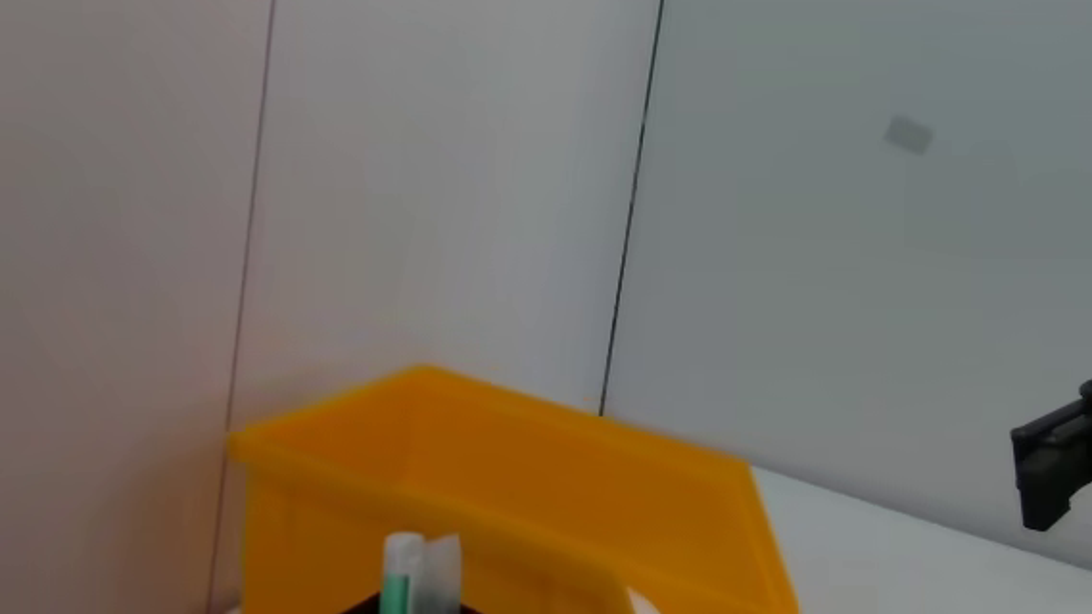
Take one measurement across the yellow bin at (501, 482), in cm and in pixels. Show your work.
True size ≈ 21.9 cm
Edge pixels: (248, 491), (757, 491)
Size in the image = 757 - 248 = 509 px
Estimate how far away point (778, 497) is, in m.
0.798
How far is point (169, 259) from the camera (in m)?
0.505
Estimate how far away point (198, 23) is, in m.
0.494
